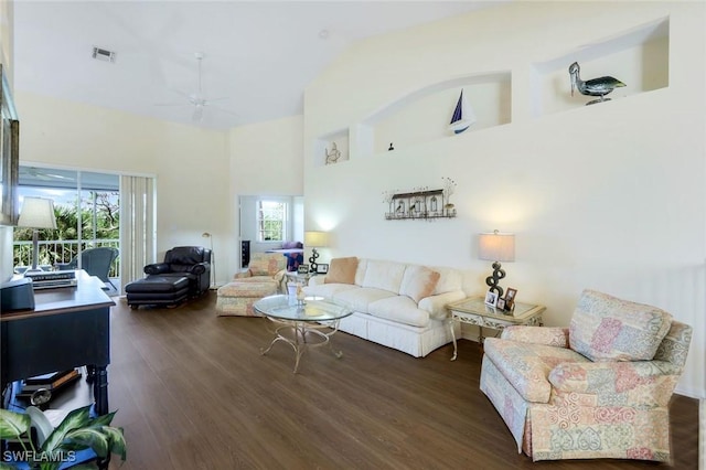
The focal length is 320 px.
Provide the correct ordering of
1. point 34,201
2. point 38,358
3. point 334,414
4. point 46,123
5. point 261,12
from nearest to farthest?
point 38,358
point 334,414
point 34,201
point 261,12
point 46,123

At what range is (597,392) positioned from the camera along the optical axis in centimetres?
186

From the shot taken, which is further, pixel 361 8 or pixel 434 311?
pixel 361 8

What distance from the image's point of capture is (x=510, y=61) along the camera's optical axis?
3555 millimetres

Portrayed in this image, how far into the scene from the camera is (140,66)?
505cm

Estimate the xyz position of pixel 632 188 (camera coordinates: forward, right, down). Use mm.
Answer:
(2818, 2455, -412)

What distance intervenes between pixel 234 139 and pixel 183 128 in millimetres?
1008

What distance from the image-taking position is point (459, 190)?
3959 millimetres

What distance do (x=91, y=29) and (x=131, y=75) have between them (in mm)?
1010

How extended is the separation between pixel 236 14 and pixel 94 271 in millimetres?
4878

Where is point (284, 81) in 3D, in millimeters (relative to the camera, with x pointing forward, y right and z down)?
(5766, -1238, -2763)

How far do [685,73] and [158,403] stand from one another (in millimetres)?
4909

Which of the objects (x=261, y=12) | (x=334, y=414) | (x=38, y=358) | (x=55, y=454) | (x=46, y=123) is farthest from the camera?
(x=46, y=123)

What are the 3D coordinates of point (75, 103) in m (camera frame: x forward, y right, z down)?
(5.44, -4.70, -2.23)

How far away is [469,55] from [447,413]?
385 cm

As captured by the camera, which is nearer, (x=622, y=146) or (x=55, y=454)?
(x=55, y=454)

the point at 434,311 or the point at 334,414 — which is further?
the point at 434,311

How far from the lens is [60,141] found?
532cm

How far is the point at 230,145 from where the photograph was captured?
724cm

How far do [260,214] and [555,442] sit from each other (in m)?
7.97

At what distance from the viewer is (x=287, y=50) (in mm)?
5055

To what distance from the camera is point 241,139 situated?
712cm

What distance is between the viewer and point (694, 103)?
256 cm
